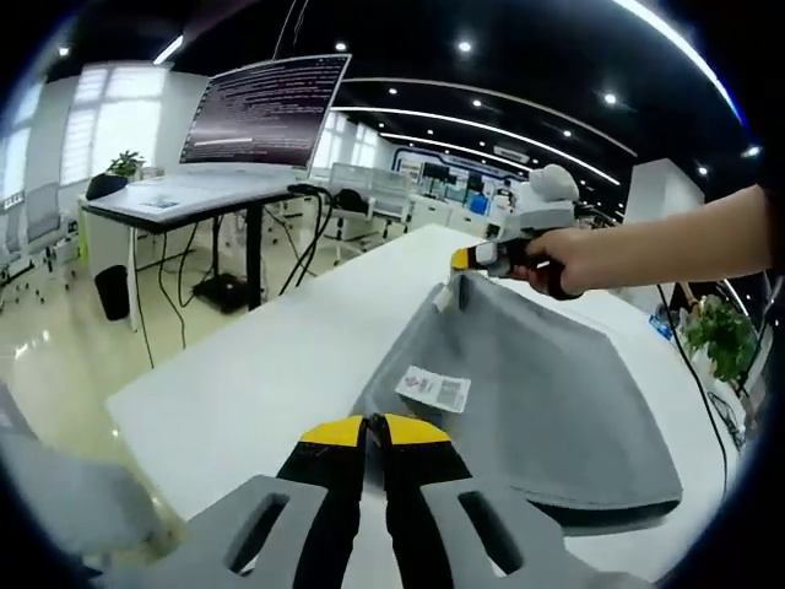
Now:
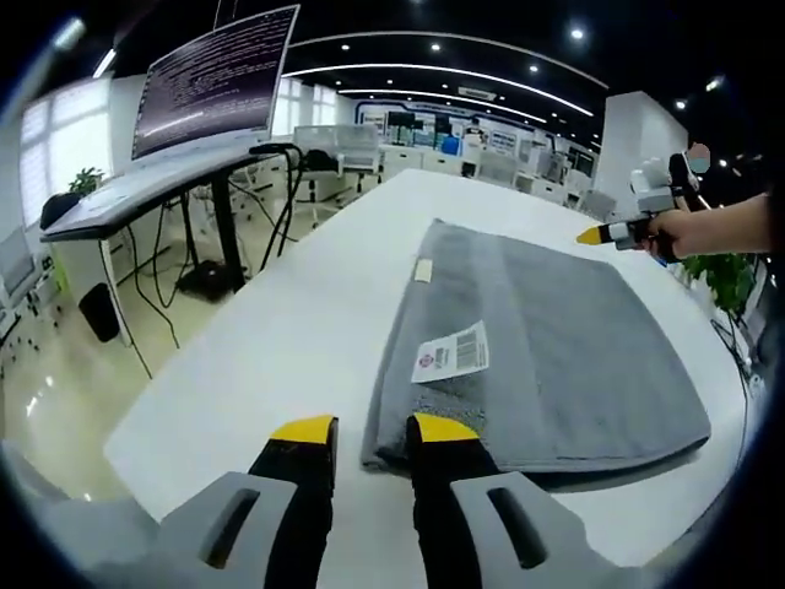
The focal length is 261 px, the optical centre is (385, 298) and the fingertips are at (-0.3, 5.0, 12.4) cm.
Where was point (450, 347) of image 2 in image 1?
[435, 383]
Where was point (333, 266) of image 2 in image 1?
[345, 303]
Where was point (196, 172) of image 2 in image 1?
[240, 198]
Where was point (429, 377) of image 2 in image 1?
[411, 395]
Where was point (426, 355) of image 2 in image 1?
[413, 377]
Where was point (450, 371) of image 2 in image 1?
[430, 399]
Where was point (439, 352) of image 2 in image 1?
[425, 381]
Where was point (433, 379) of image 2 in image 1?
[414, 398]
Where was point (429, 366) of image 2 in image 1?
[413, 386]
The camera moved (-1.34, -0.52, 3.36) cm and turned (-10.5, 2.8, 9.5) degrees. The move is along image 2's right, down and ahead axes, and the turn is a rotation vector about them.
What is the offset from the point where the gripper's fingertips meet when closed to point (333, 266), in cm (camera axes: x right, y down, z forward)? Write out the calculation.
Match in image 1: (345, 303)
Lens distortion: small
Corrected for the turn = (345, 303) rotated by (10.5, -2.8, -9.5) degrees = (329, 263)
Parallax in x = 329 - 333 = -4 px, too small to triangulate
Depth ≈ 26.4 cm
Right of the camera ≈ -5.4 cm
Down from the camera ≈ -3.3 cm
From the fingertips = (right, down, depth) - fingertips = (-5.4, -3.3, 26.4) - (-0.3, 5.0, 12.4) = (-5.1, -8.3, 14.0) cm
Would the fingertips close on that exact spot? no
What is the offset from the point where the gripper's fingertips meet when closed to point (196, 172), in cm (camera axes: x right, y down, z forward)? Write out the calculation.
Match in image 1: (240, 198)
Lens distortion: too large to triangulate
Depth ≈ 17.1 cm
Right of the camera ≈ -17.3 cm
Down from the camera ≈ -11.6 cm
From the fingertips = (right, down, depth) - fingertips = (-17.3, -11.6, 17.1) - (-0.3, 5.0, 12.4) = (-17.0, -16.6, 4.7) cm
Would the fingertips close on that exact spot? no
